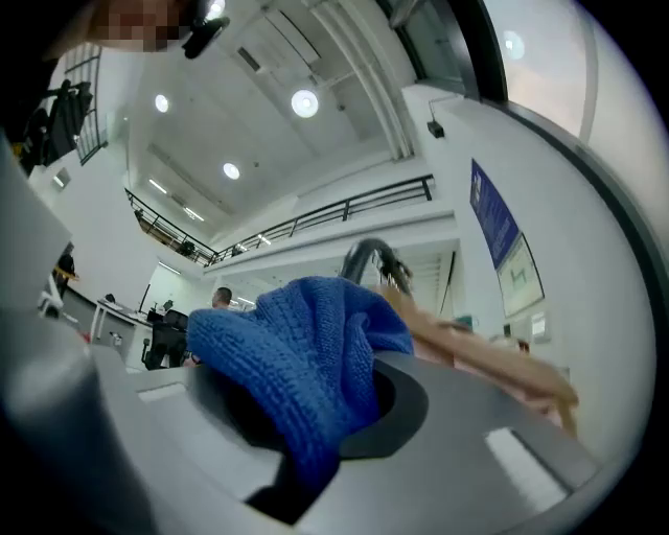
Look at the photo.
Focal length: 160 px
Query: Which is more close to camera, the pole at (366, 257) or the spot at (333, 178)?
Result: The pole at (366, 257) sits closer.
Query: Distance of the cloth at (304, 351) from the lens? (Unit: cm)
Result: About 7 centimetres.
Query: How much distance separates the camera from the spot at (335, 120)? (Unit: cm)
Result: I'd say 289 centimetres.
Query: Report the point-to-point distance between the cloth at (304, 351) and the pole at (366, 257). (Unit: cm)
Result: approx 10 centimetres
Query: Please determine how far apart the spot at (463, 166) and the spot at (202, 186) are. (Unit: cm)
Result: They're about 669 centimetres apart.
